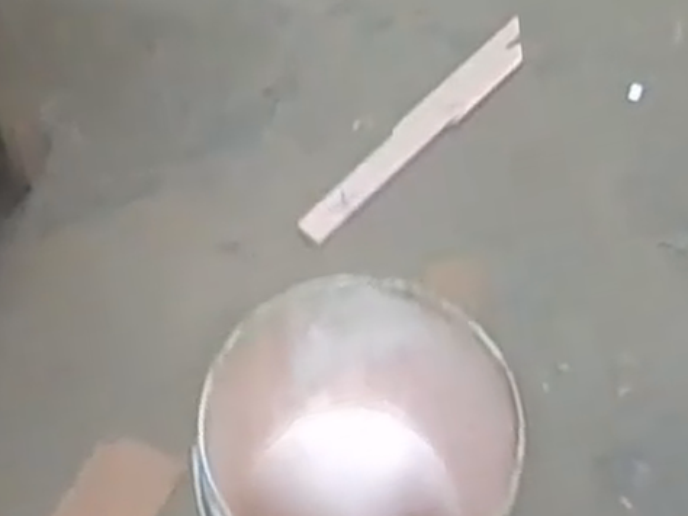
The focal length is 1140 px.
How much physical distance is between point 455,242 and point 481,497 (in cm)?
38.6

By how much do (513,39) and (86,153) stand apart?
628 millimetres

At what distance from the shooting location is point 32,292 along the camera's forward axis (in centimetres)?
151.8

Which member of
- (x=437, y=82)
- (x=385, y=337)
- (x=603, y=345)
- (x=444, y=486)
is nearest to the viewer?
(x=385, y=337)

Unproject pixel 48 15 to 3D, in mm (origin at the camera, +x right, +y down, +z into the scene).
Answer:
(-433, -354, 1723)

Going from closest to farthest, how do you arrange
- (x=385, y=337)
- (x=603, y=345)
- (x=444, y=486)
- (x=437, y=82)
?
(x=385, y=337) < (x=444, y=486) < (x=603, y=345) < (x=437, y=82)

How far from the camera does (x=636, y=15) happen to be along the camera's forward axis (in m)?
1.698

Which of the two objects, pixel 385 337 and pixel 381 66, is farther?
pixel 381 66

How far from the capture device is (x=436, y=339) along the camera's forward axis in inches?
44.81

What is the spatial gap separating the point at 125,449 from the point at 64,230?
0.390 meters

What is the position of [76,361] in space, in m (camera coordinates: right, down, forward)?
(-0.346, 0.134, 1.483)

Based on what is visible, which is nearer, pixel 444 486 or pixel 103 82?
pixel 444 486

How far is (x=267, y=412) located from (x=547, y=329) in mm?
429

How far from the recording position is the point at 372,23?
169.0 centimetres

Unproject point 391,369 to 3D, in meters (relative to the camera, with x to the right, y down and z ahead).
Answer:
(0.053, 0.125, 1.270)

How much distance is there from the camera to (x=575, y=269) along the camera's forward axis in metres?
1.550

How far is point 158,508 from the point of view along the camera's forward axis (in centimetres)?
128.3

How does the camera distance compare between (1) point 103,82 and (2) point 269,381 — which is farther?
(1) point 103,82

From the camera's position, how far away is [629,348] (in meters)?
1.516

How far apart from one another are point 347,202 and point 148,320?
0.307 m

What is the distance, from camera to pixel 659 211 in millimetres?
1603

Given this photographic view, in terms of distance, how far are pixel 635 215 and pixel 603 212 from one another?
50mm

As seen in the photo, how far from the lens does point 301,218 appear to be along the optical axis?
1536 mm
